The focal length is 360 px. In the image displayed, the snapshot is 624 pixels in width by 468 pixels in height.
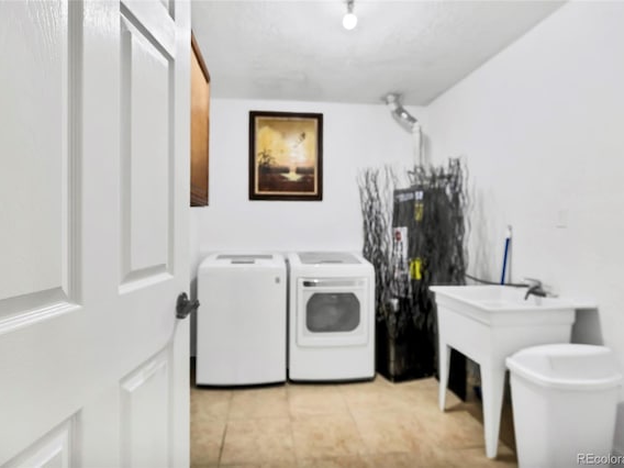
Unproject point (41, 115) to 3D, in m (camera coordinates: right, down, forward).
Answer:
(-0.42, -0.18, 0.53)

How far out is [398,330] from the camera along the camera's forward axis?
2.73m

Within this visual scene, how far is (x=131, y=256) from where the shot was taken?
797mm

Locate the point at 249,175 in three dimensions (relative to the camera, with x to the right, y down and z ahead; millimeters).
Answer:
(-573, -540, 3263)

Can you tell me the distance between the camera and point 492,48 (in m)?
2.41

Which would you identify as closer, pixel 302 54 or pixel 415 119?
pixel 302 54

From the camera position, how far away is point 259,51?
2395 mm

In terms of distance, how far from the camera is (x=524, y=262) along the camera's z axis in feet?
7.37

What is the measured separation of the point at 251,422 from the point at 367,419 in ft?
2.32

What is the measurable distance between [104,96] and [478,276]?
8.82 feet

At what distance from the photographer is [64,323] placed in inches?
22.6

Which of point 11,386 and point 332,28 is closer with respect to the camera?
point 11,386

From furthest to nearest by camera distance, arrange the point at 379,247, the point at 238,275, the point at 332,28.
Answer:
1. the point at 379,247
2. the point at 238,275
3. the point at 332,28

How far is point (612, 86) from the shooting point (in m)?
1.70

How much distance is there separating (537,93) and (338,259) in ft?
5.59

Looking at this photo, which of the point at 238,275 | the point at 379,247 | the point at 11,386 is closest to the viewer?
the point at 11,386

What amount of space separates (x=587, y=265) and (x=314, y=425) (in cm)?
168

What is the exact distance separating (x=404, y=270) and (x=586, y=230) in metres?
1.21

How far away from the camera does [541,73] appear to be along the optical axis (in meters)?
2.12

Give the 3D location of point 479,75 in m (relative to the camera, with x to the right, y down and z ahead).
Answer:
(1.23, -1.17, 2.69)

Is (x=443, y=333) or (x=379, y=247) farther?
(x=379, y=247)

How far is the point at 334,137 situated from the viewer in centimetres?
339

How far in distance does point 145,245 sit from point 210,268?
1.78 meters
